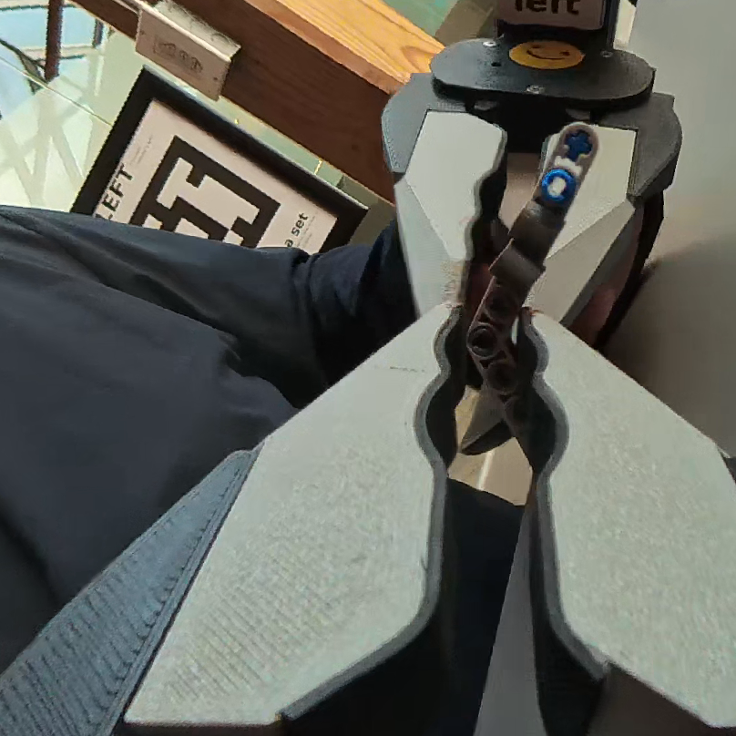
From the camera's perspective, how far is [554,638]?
7.0 cm

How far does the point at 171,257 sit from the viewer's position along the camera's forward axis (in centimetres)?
46.3

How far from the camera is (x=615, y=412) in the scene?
99 mm

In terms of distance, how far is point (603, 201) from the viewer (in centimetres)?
18.5

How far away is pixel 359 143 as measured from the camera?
105.9 cm

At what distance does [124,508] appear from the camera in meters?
0.337

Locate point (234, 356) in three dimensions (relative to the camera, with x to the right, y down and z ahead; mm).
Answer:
(-68, -6, 425)

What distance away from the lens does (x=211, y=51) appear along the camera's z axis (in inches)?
38.13

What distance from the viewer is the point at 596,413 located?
99 millimetres

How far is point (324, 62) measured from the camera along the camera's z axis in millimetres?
989
